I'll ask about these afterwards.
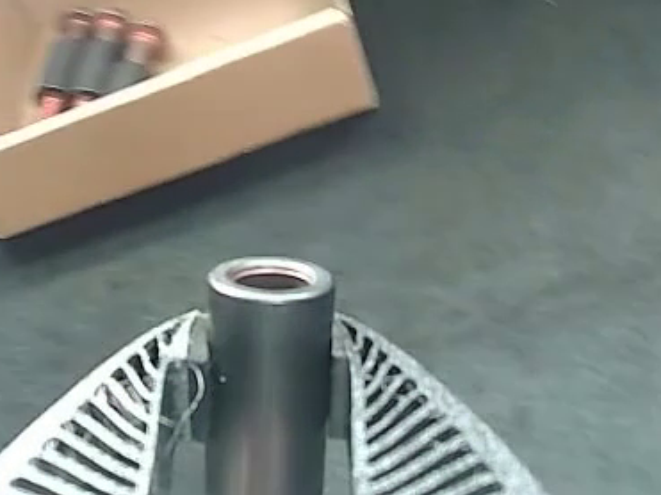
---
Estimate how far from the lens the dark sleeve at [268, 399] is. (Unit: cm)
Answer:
around 12.0 cm
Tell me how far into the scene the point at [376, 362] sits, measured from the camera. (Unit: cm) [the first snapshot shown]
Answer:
around 12.0 cm
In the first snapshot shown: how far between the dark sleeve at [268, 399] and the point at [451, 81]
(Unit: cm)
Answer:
around 20.1 cm
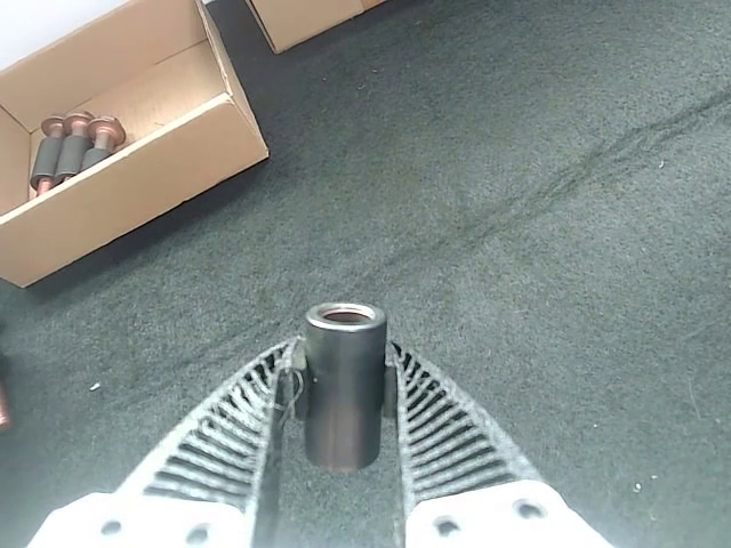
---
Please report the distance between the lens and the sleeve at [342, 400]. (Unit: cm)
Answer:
around 12.0 cm
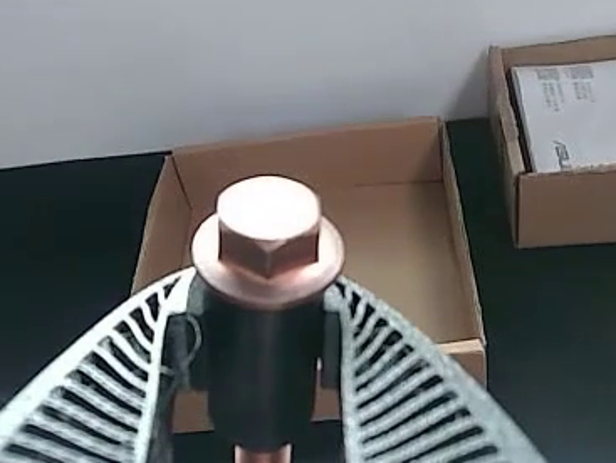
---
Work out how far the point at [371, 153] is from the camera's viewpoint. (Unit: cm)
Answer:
around 42.5 cm
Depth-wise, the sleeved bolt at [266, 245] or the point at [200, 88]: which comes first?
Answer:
the sleeved bolt at [266, 245]
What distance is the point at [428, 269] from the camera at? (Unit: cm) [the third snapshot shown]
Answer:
around 38.7 cm
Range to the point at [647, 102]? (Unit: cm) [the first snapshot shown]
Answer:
around 26.2 cm
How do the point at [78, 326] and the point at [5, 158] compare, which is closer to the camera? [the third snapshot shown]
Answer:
the point at [78, 326]
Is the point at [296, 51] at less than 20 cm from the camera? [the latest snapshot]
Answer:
no
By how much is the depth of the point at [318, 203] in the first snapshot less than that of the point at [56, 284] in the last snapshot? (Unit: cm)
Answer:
15.0 cm
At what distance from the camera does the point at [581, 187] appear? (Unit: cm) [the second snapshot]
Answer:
around 21.6 cm
